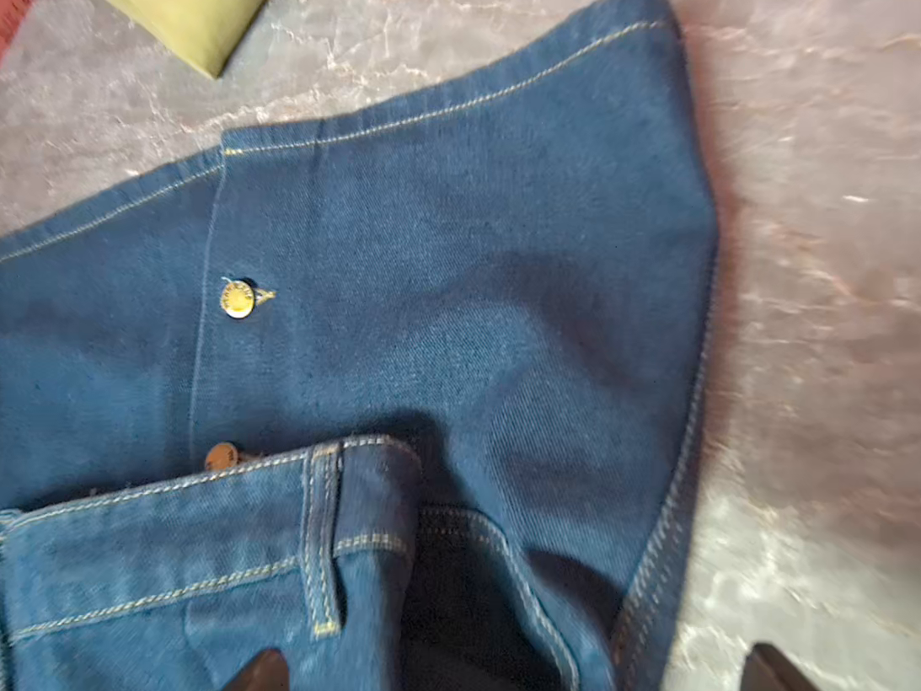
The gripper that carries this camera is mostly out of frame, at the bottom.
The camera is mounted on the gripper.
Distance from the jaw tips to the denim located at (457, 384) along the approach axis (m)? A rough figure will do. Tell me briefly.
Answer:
Around 0.12 m forward.
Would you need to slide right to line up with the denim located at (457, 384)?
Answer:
No
